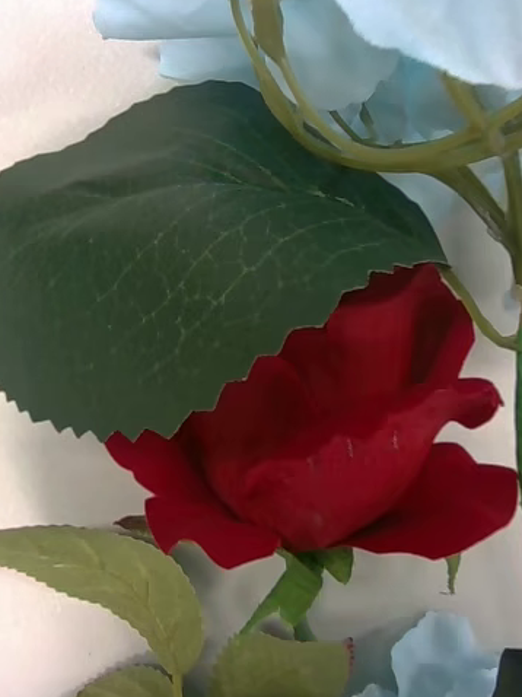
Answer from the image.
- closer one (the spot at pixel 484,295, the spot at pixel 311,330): The spot at pixel 311,330.
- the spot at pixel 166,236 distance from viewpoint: 9.1 cm.
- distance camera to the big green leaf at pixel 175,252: 8.8 cm.
